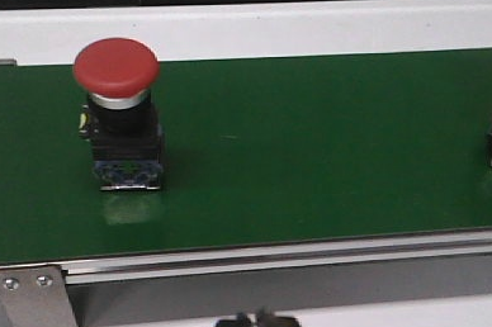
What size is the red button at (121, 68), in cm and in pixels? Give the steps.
Real size ~ 3.8 cm
Edges: (74, 68), (159, 68)
Size in pixels = 159 - 74 = 85 px
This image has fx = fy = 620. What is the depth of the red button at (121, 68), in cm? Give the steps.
Distance from the camera = focal length * real size / size in pixels = 620 * 3.8 / 85 = 27.7 cm
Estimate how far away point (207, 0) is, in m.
0.566
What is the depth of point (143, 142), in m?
0.304
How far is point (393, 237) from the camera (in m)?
0.326
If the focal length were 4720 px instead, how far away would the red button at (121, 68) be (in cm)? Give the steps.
Distance from the camera = focal length * real size / size in pixels = 4720 * 3.8 / 85 = 211.0 cm
